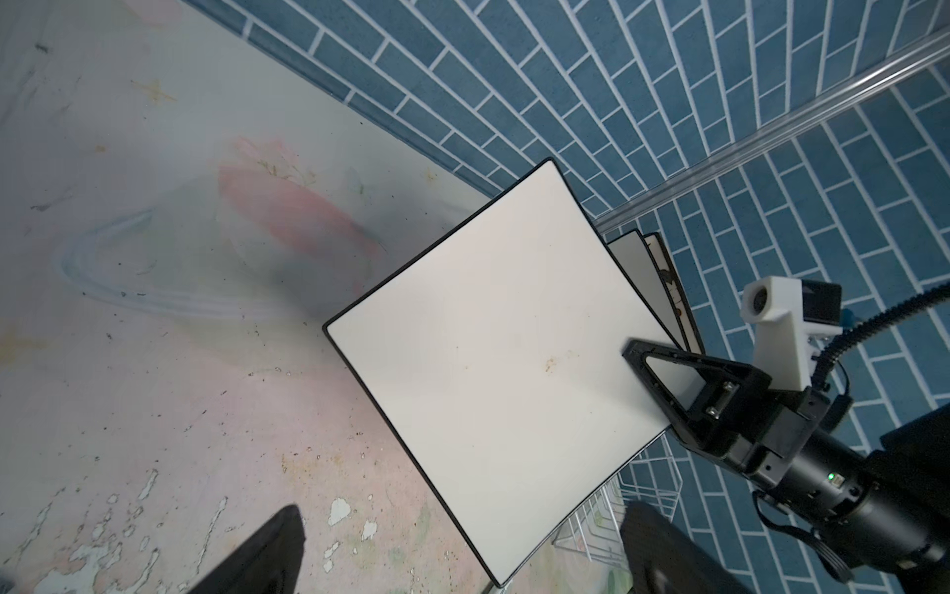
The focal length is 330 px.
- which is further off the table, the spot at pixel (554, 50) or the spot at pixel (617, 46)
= spot at pixel (617, 46)
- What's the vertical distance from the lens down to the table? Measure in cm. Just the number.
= 31.3
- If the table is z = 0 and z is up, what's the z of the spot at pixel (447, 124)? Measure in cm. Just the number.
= 4.5
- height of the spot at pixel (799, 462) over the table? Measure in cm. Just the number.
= 30.5
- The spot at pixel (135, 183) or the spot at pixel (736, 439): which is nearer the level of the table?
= spot at pixel (135, 183)
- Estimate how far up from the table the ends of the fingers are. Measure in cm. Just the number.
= 23.6
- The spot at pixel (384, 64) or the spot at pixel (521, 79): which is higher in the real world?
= spot at pixel (521, 79)
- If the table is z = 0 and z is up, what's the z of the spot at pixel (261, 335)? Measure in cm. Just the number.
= 0.0
